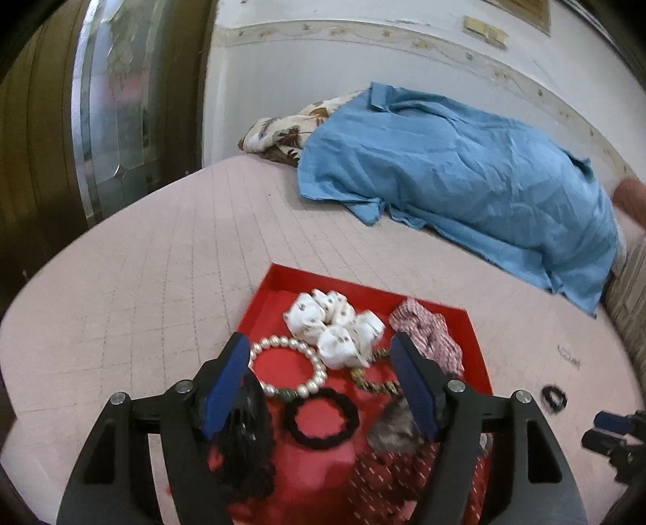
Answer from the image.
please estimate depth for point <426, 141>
Around 51.7 centimeters.
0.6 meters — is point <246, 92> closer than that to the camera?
no
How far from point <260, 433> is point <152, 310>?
18.0 centimeters or so.
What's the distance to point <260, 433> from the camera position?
Maybe 12.2 centimeters.
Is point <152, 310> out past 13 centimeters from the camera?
yes
